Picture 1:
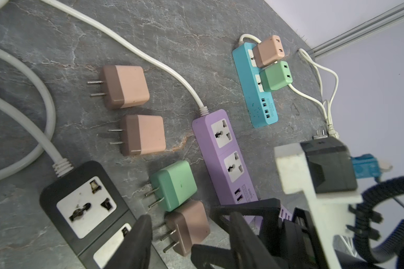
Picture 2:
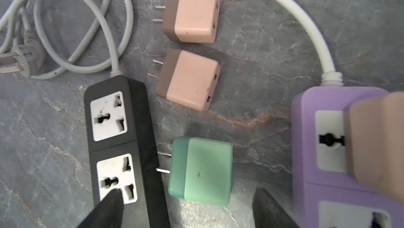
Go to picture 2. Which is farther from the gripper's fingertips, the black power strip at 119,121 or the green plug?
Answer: the black power strip
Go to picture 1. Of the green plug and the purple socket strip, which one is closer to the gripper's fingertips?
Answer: the green plug
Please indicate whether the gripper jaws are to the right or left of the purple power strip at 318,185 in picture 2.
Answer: left
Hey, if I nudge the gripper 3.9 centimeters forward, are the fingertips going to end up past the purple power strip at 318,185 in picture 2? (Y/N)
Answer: Y
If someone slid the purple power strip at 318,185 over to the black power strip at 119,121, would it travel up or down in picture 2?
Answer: up
